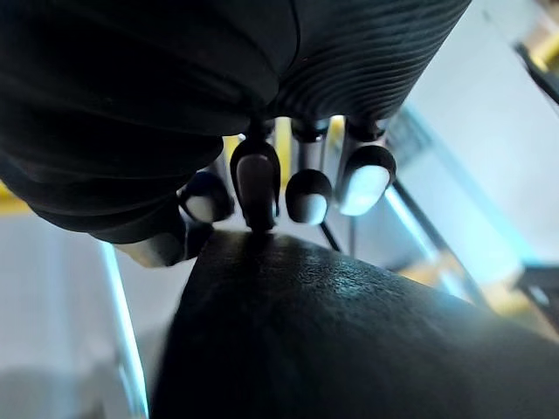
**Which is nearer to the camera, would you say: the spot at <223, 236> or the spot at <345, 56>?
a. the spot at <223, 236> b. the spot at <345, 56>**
b

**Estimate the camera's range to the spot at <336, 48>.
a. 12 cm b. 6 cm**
b

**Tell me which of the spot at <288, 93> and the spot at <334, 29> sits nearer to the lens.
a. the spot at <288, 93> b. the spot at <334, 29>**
b

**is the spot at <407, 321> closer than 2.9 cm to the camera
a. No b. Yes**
a

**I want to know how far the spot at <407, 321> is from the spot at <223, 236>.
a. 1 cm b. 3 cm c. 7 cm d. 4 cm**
c

